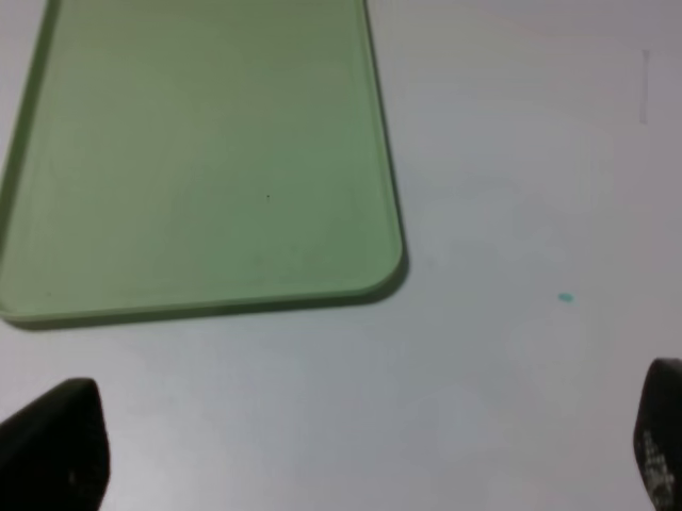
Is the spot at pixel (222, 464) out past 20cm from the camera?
yep
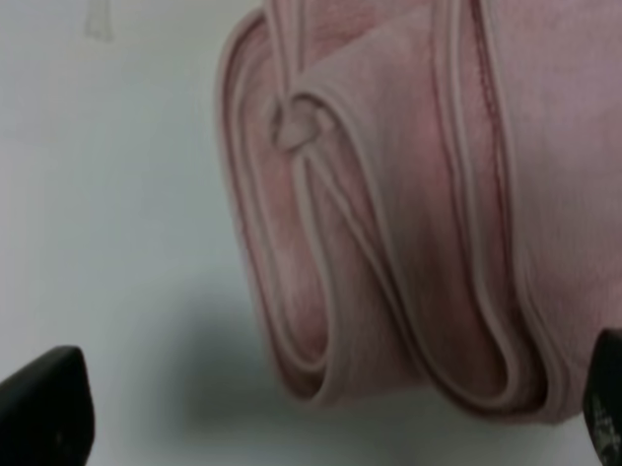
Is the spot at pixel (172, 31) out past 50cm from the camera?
nope
